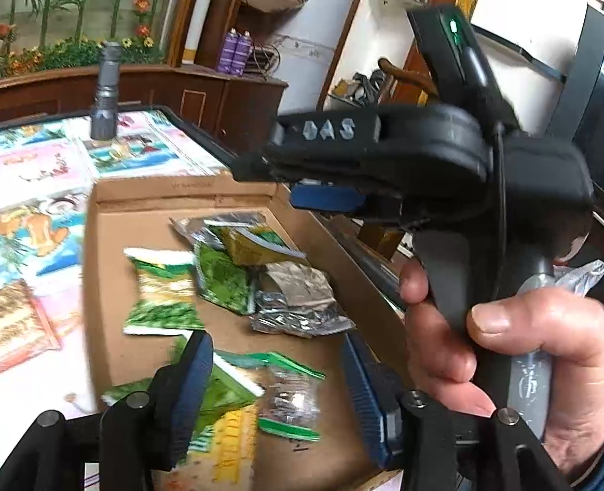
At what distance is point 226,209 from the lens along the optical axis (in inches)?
13.59

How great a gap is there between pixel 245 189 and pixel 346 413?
250 millimetres

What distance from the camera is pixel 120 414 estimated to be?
0.062 meters

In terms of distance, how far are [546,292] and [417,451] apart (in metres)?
0.072

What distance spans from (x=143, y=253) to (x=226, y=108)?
135.4 centimetres

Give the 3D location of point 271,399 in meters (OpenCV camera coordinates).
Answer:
(-0.017, 0.091, 0.172)

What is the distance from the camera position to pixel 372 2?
3.329 ft

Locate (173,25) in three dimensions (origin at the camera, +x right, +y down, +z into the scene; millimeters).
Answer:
(-536, -967, 1066)

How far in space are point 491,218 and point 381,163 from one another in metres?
0.046

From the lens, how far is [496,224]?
9.8cm

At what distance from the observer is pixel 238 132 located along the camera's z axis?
5.027 feet

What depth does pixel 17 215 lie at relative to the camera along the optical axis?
0.224 metres

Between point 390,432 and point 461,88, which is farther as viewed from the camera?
point 461,88

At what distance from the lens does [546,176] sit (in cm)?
7.7

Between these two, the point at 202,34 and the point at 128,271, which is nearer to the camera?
the point at 128,271

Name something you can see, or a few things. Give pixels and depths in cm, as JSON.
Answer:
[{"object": "shallow cardboard box", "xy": [108, 278], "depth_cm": 21.5}, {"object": "grey flashlight", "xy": [106, 91], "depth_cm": 36.5}]

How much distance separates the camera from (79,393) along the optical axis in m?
0.141

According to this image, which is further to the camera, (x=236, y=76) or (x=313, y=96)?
(x=313, y=96)
